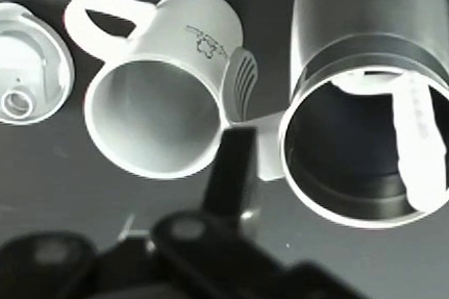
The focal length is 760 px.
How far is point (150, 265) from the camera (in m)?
0.112
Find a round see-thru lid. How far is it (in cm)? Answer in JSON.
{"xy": [11, 54], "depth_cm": 56.3}
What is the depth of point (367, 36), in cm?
36.4
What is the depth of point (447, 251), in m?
0.649
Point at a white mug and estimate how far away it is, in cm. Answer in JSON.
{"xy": [150, 119], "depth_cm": 49.9}
